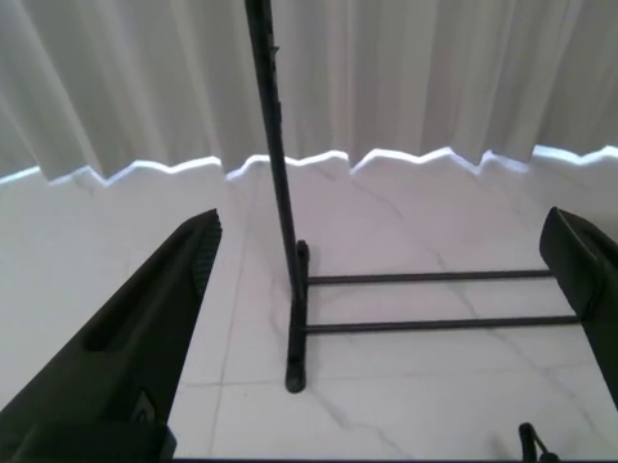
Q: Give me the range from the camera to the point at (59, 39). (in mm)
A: 1206
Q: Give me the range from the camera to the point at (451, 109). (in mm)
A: 1313
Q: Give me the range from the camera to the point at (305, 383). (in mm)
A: 848
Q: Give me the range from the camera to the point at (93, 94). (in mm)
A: 1319
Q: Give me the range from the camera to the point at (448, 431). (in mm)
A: 759
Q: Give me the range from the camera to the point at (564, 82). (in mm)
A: 1224
